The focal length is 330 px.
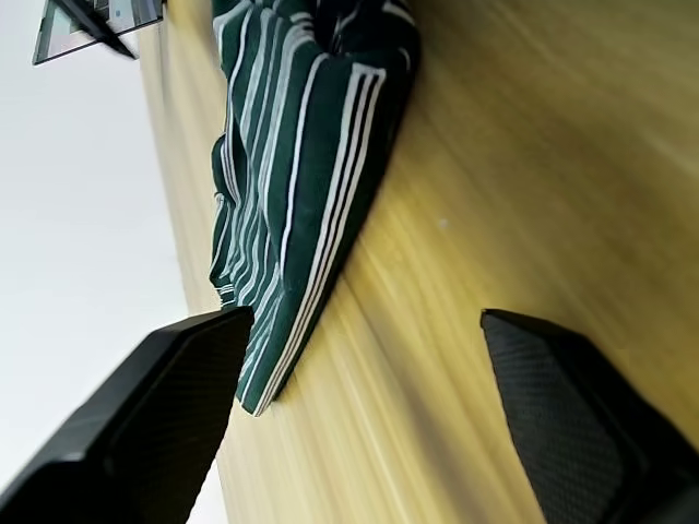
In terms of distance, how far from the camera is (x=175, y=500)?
0.060 meters

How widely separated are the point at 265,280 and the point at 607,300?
0.579ft

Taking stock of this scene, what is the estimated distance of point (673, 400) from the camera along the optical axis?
0.067 metres

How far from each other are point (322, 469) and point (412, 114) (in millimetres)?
209

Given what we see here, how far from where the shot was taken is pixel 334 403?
19.2cm

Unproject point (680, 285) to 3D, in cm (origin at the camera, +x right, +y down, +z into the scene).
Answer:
(6.4, 0.0, 6.5)

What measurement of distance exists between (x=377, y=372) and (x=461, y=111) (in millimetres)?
111

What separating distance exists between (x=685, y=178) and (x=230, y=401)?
109mm

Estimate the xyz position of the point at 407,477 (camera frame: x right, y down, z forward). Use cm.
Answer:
(2.3, 8.3, 14.3)

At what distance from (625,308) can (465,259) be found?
1.76 inches

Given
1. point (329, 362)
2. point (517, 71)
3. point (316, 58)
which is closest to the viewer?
point (517, 71)

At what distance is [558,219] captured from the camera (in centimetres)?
8.3

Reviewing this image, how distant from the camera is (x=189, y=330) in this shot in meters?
0.068

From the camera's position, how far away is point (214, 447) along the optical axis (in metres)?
0.075

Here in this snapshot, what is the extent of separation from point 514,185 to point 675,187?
0.035m

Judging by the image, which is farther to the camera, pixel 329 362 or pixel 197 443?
pixel 329 362

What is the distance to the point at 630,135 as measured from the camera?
6.9 centimetres

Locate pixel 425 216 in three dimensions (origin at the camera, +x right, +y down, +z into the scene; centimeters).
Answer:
(2.6, -2.5, 12.2)

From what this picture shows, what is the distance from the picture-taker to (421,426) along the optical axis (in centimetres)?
13.4

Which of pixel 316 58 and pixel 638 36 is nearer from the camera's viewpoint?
pixel 638 36

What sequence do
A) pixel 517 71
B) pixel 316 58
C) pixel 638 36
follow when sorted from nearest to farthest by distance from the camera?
pixel 638 36 < pixel 517 71 < pixel 316 58

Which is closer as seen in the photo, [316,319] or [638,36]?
[638,36]

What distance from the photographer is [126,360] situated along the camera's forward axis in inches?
2.43
